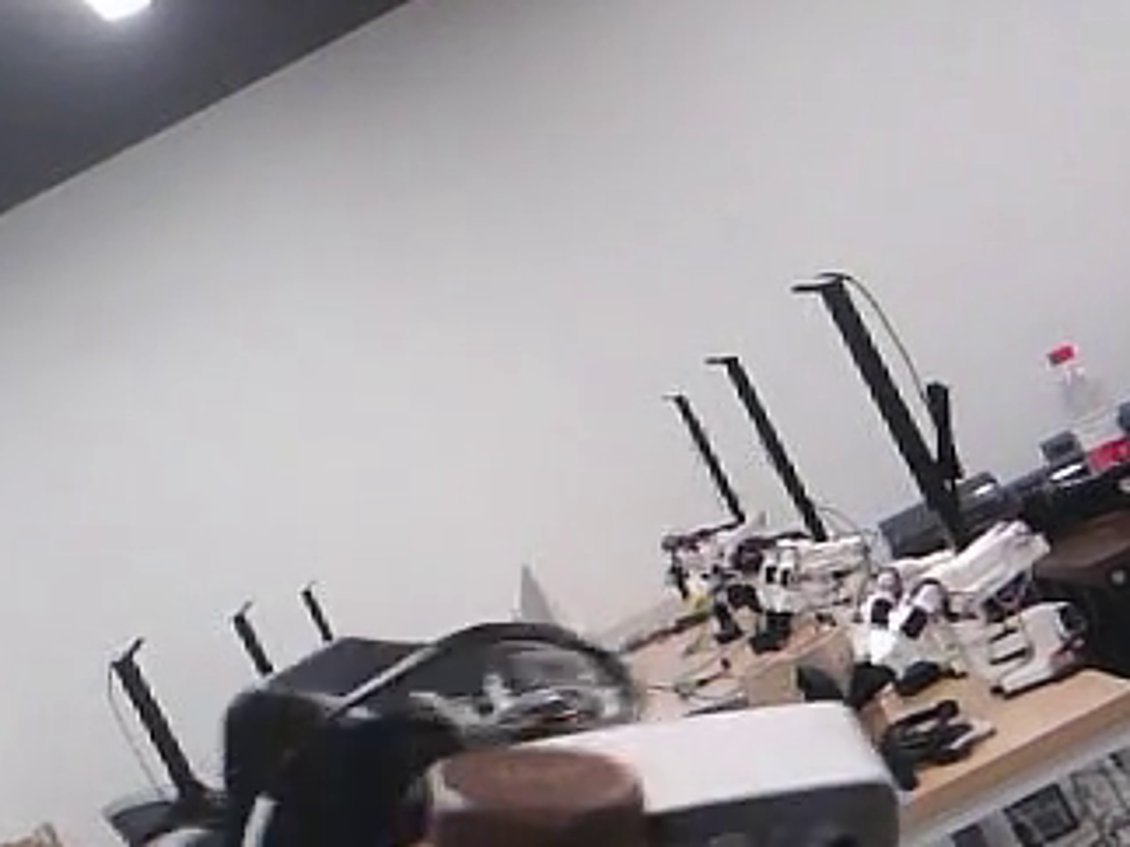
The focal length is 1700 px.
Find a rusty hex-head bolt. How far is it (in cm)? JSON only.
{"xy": [533, 827], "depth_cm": 10.6}
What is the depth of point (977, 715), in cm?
199.0
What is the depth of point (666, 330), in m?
4.96
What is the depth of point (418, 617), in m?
5.12
